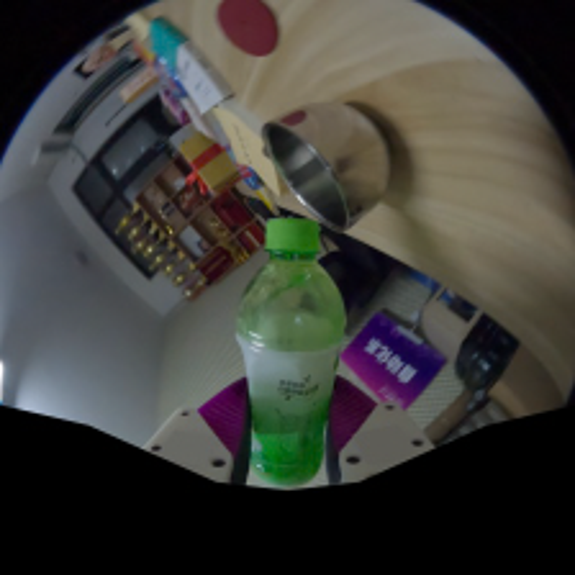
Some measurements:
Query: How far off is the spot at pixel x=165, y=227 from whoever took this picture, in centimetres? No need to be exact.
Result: 263 centimetres
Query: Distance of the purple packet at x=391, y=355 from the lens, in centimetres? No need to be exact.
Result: 116 centimetres
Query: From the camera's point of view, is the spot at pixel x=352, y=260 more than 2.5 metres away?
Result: no
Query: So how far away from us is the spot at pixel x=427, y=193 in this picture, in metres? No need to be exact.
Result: 0.12 metres
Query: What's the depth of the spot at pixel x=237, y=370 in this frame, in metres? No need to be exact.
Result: 1.80 metres
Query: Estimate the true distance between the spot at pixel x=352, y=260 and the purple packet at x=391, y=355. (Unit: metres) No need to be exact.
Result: 0.62 metres
